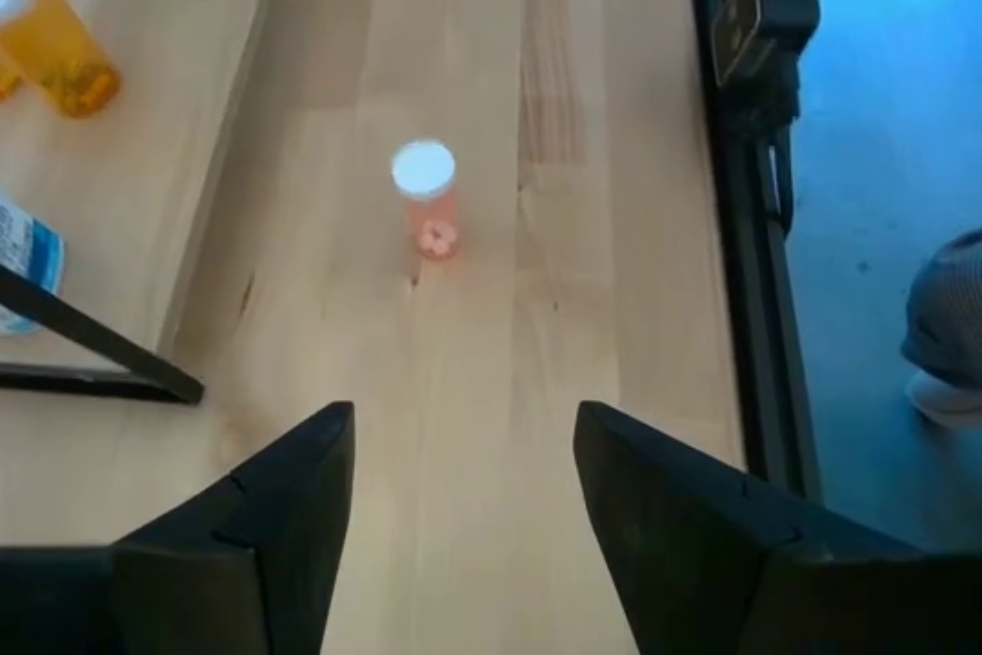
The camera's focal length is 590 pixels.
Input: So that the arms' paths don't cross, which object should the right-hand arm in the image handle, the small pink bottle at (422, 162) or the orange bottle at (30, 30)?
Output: the small pink bottle
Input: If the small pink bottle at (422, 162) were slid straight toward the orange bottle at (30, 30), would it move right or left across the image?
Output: left
